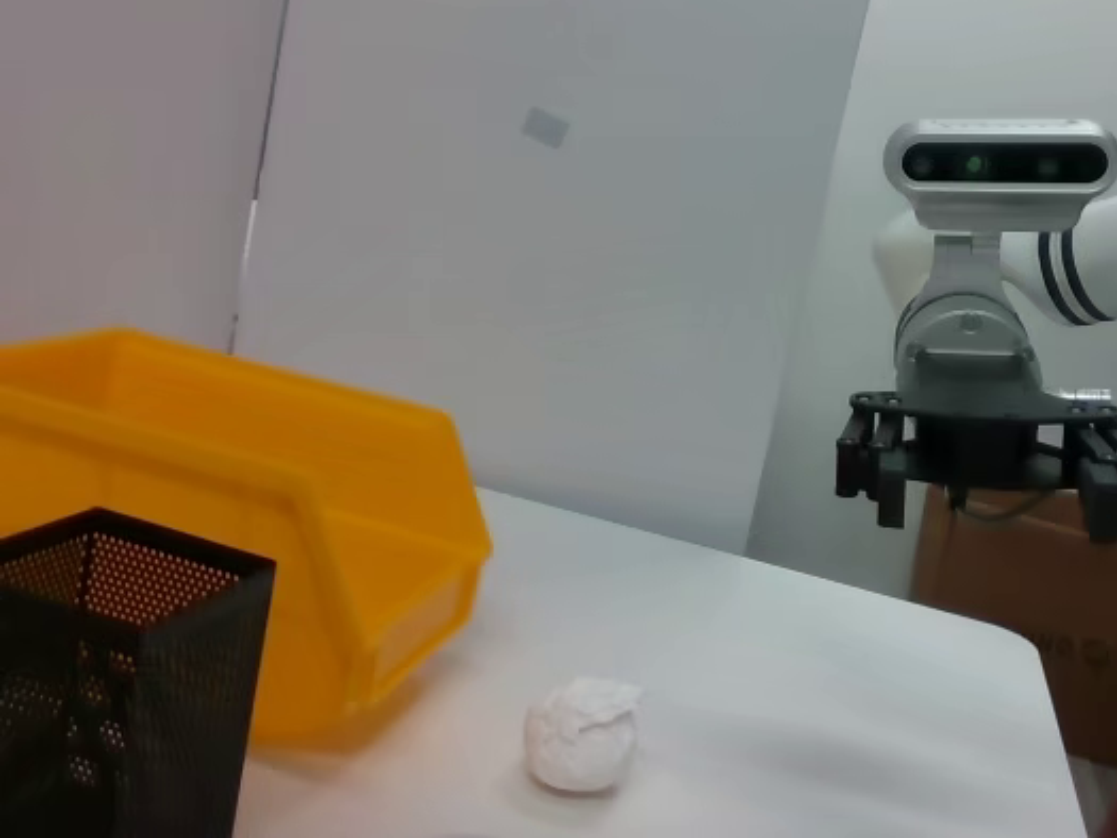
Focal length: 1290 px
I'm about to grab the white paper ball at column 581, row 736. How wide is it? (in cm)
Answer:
About 5 cm.
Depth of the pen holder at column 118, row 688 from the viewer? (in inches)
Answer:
Maybe 14 in.
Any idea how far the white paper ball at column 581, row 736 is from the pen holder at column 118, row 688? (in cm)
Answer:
21 cm or so.
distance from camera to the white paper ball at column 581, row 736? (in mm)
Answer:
It's about 526 mm away.
